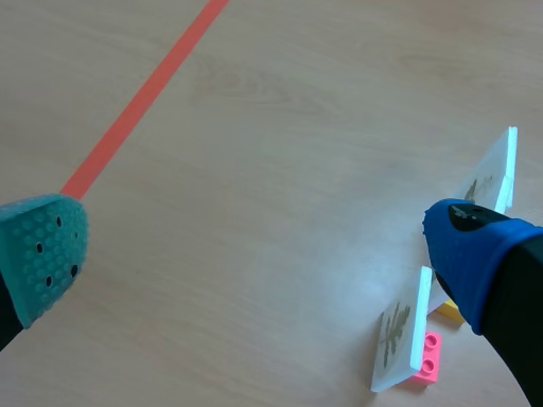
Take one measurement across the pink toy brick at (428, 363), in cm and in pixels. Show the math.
Actual size ≈ 3.5 cm
Endpoints: (421, 383), (439, 334)
Apparent size = √((439 − 421)² + (383 − 334)²) = 52 px
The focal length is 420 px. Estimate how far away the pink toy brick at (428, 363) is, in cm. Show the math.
Depth = focal length × actual size / apparent size = 420 × 3.5 / 52 = 28.3 cm
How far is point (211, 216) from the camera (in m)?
0.34
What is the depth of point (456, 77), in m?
0.43
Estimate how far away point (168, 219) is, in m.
0.34
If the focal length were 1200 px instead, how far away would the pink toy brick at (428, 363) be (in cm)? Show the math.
Depth = focal length × actual size / apparent size = 1200 × 3.5 / 52 = 80.8 cm
